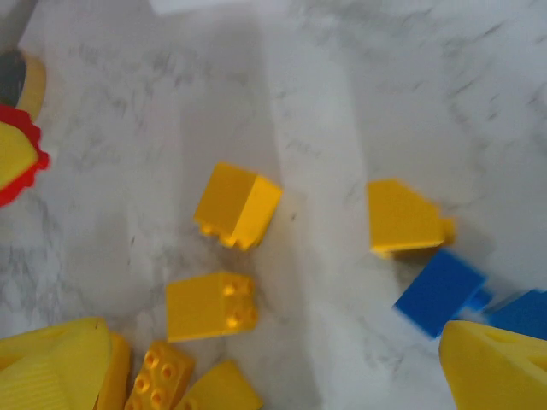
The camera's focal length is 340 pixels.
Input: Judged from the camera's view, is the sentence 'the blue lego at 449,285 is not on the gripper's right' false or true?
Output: false
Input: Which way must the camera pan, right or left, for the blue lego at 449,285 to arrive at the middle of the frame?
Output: right
